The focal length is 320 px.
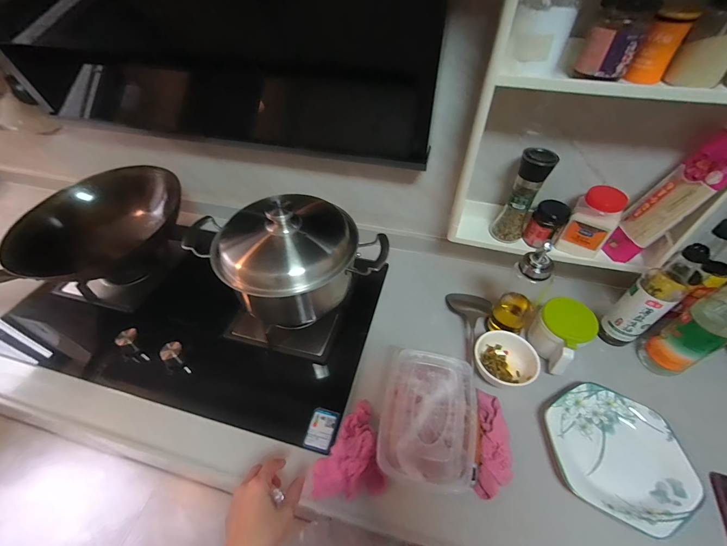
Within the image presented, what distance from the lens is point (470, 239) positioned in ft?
2.26

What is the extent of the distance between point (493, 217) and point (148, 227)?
84.8cm

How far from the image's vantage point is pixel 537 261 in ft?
1.76

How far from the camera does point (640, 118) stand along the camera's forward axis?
1.648ft

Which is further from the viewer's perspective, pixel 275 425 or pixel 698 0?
pixel 275 425

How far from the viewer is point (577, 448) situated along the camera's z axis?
53.5cm

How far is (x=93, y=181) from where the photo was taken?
784 millimetres

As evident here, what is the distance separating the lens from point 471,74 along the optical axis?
0.57 meters

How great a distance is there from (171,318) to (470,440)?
0.99 metres

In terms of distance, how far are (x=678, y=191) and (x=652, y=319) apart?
0.23 metres

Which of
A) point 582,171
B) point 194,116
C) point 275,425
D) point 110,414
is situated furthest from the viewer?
point 194,116

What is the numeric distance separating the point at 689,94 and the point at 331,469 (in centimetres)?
73.6

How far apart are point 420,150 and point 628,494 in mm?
659

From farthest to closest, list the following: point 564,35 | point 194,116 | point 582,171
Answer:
1. point 194,116
2. point 582,171
3. point 564,35

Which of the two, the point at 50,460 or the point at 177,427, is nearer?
the point at 177,427

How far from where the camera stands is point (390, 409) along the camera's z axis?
0.54 metres

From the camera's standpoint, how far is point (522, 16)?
419 mm

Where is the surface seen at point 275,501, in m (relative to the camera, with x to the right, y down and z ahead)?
(-0.109, 0.284, 0.399)

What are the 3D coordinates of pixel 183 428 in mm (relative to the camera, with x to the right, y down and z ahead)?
(-317, 274, 564)

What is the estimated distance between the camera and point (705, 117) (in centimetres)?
46.6

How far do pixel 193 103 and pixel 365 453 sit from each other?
2213 mm

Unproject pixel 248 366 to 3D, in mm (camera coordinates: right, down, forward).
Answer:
(-415, 338, 1155)

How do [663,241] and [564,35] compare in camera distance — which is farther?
[663,241]
